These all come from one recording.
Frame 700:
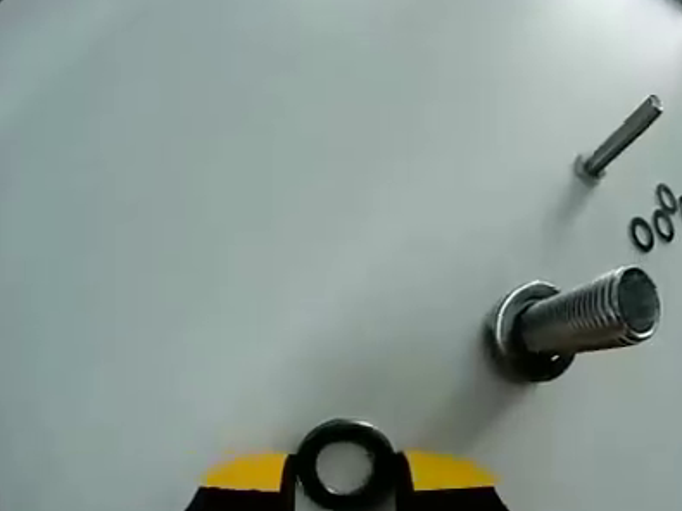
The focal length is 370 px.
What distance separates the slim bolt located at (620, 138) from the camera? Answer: The distance from the camera to the slim bolt located at (620, 138) comes out to 12.8 cm.
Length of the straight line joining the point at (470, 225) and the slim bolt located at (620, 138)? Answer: The point at (470, 225) and the slim bolt located at (620, 138) are 9.0 cm apart.
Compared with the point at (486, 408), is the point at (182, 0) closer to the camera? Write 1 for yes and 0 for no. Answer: 0
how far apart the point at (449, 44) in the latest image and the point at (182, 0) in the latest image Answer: Measured point to point, the point at (449, 44) in the latest image and the point at (182, 0) in the latest image are 20.0 cm apart.
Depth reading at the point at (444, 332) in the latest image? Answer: The z-distance from the camera to the point at (444, 332) in the latest image is 13.4 cm.
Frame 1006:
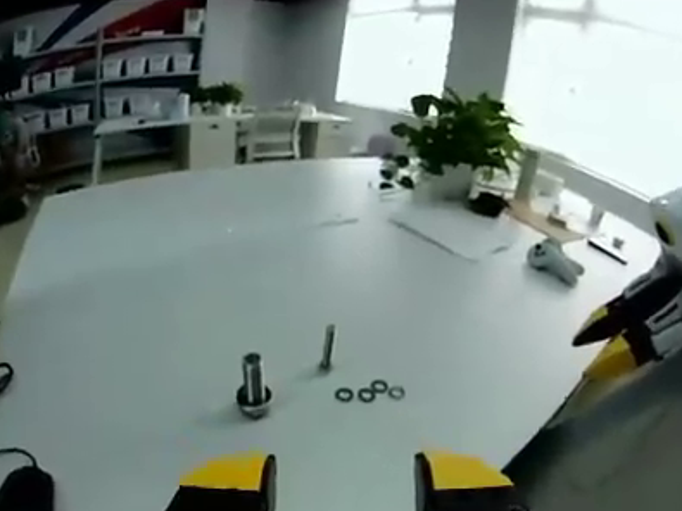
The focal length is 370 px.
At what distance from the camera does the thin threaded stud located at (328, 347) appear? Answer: The thin threaded stud located at (328, 347) sits 39.2 cm from the camera.
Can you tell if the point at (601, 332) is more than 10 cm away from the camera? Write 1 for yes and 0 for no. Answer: 1
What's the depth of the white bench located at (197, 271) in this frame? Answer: The estimated depth of the white bench located at (197, 271) from the camera is 56.8 cm.
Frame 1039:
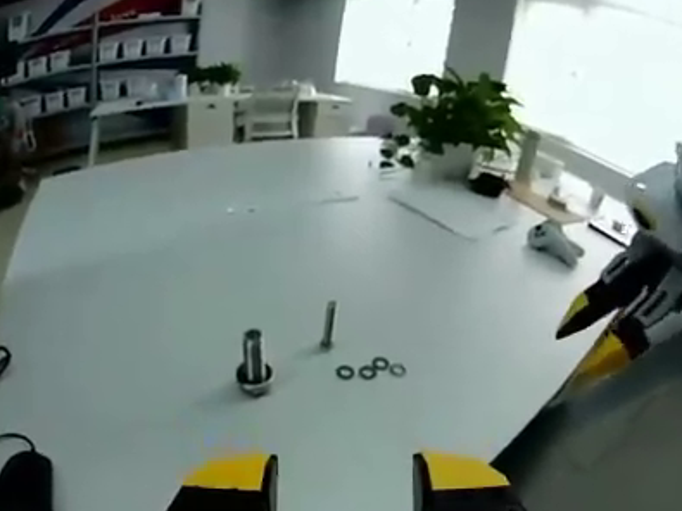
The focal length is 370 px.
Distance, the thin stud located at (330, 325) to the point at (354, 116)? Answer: Going straight from the thin stud located at (330, 325) to the point at (354, 116) covers 449.8 cm.
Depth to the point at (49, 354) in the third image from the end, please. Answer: Along the camera's viewing axis, the point at (49, 354) in the third image from the end is 13.2 cm out.
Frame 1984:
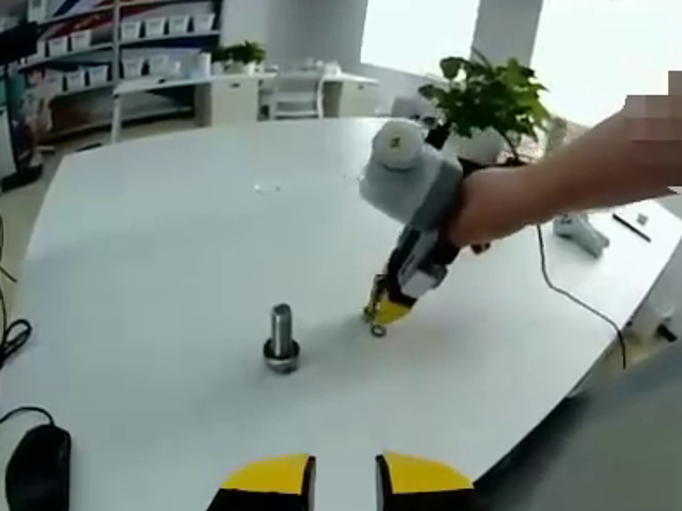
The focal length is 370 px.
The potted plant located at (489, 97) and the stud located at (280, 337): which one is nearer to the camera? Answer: Of the two, the potted plant located at (489, 97) and the stud located at (280, 337), the one nearest the camera is the stud.
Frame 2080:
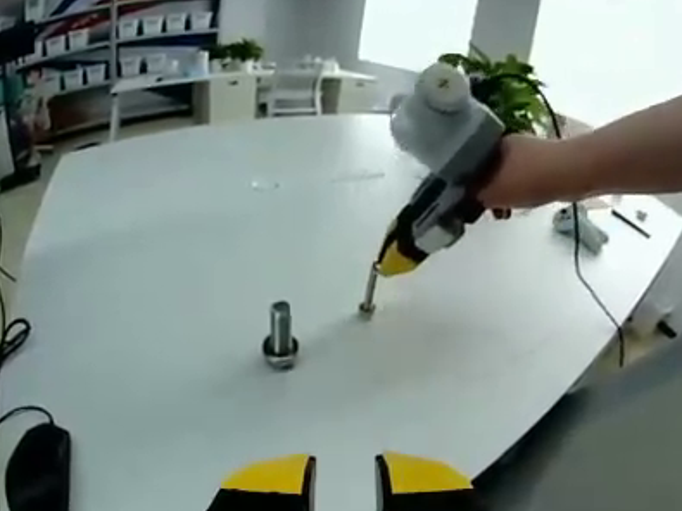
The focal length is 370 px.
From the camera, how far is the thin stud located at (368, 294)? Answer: The distance from the camera to the thin stud located at (368, 294) is 40.6 cm.
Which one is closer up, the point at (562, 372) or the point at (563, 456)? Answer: Between the point at (562, 372) and the point at (563, 456), the one closer to the camera is the point at (563, 456).
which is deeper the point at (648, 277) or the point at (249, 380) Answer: Of the point at (648, 277) and the point at (249, 380), the one sitting further away is the point at (648, 277).
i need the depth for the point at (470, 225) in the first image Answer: The z-distance from the camera to the point at (470, 225) in the first image is 14.7 cm.
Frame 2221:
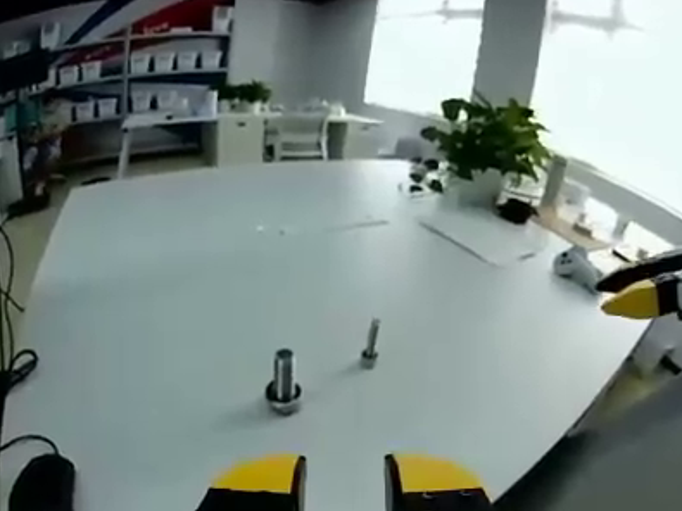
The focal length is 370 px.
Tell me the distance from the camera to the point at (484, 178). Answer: Measured from the camera, the point at (484, 178) is 104.6 cm away.
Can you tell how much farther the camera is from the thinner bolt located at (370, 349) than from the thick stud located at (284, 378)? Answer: The extra depth of the thinner bolt located at (370, 349) over the thick stud located at (284, 378) is 8.8 cm.
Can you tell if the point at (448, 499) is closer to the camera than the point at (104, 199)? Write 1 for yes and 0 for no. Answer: 1
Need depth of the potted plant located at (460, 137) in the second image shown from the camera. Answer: The potted plant located at (460, 137) in the second image shown appears at a camera distance of 104.7 cm.
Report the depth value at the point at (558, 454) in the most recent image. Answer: Seen from the camera, the point at (558, 454) in the most recent image lies at a depth of 30.0 cm.
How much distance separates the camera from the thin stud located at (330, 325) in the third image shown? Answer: In camera coordinates, the thin stud located at (330, 325) in the third image shown has a depth of 39.3 cm.
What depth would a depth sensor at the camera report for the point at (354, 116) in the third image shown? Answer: The point at (354, 116) in the third image shown is at a depth of 447.7 cm.
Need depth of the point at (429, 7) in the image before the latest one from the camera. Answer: From where the picture was taken, the point at (429, 7) in the image before the latest one is about 332.1 cm away.
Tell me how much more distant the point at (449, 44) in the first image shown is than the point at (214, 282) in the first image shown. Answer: How much farther the point at (449, 44) in the first image shown is than the point at (214, 282) in the first image shown from the camera: 4.3 cm.
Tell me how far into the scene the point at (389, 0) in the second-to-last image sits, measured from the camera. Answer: The distance from the camera to the point at (389, 0) in the second-to-last image comes out to 372.9 cm.
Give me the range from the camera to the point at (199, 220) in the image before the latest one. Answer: The camera sees the point at (199, 220) in the image before the latest one at a depth of 55.9 cm.
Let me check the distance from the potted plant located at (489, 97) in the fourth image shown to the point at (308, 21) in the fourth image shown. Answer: The direct distance between the potted plant located at (489, 97) in the fourth image shown and the point at (308, 21) in the fourth image shown works out to 527.6 cm.
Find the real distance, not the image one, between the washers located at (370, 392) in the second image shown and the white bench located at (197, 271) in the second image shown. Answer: From the washers located at (370, 392) in the second image shown to the white bench located at (197, 271) in the second image shown it is 35.1 cm.
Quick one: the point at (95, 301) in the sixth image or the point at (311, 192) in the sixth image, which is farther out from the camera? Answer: Of the point at (311, 192) in the sixth image and the point at (95, 301) in the sixth image, the one sitting further away is the point at (311, 192) in the sixth image.
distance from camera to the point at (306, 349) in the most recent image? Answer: Along the camera's viewing axis, the point at (306, 349) in the most recent image is 42.3 cm out.
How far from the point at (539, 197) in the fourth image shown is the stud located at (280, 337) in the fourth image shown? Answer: A straight line from the stud located at (280, 337) in the fourth image shown to the point at (539, 197) in the fourth image shown would be 25.3 cm long.
